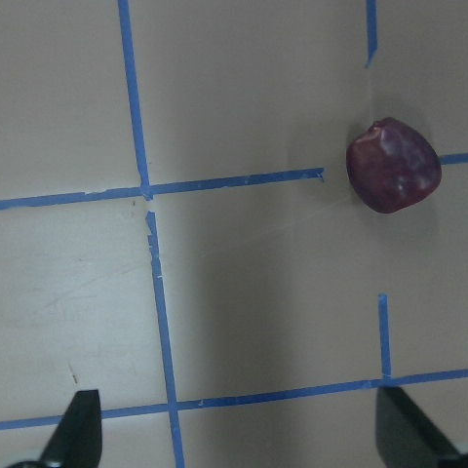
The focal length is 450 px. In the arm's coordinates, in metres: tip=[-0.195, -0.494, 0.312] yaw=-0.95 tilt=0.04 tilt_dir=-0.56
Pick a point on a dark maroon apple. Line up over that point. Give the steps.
Dark maroon apple: at (394, 165)
Where the gripper would land: (203, 260)
Offset right in the picture ≈ 0.175 m
Offset up in the picture ≈ 0.094 m
Picture right, in the arm's axes = (cos(yaw), sin(yaw)) = (cos(-0.95), sin(-0.95)) = (0.582, -0.813)
Picture up, in the arm's axes = (-sin(yaw), cos(yaw)) = (0.813, 0.582)
Move = offset right × picture right + offset up × picture up = 0.175 × (0.582, -0.813) + 0.094 × (0.813, 0.582) = (0.178, -0.088) m
Goal = tip + move = (-0.195, -0.494) + (0.178, -0.088) = (-0.017, -0.582) m
Distance to move = √(0.178² + (-0.088)²) = 0.199 m
Lined up to begin with (within 0.02 m)? 0.199 ≥ 0.02, so no
